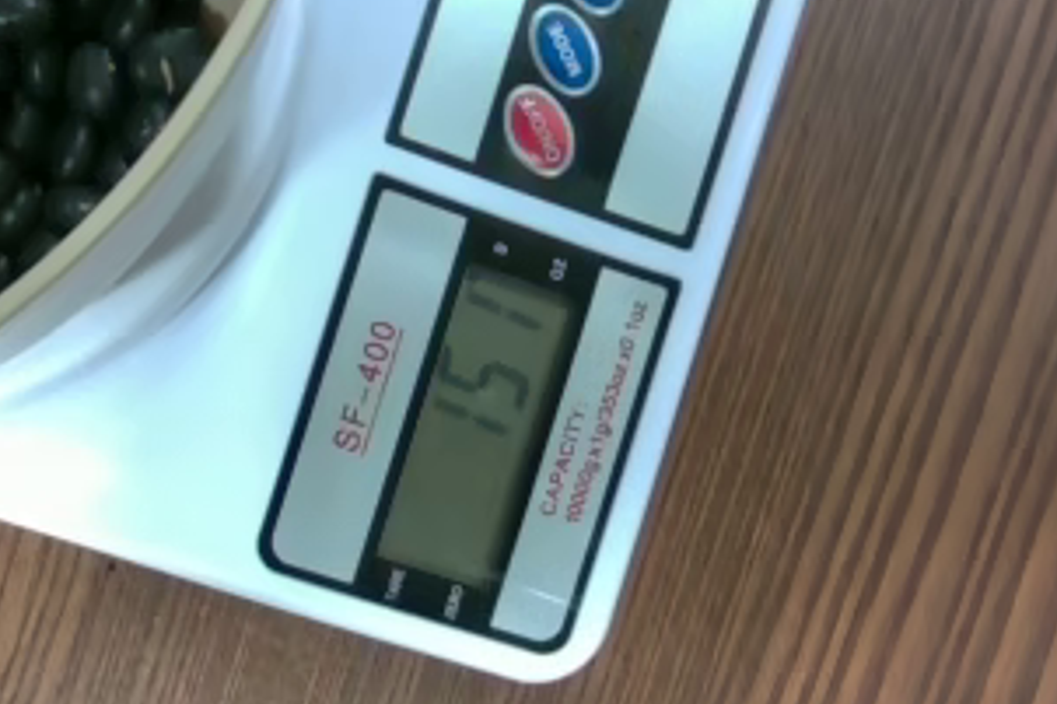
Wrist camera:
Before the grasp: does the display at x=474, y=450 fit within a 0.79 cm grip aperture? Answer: No
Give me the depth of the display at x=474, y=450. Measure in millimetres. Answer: Roughly 191 mm.
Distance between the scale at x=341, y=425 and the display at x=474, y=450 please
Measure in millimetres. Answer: Close to 23 mm.
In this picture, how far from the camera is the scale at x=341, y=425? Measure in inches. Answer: I'd say 7.4 in.
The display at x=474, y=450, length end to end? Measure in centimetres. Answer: That's around 5.1 cm.
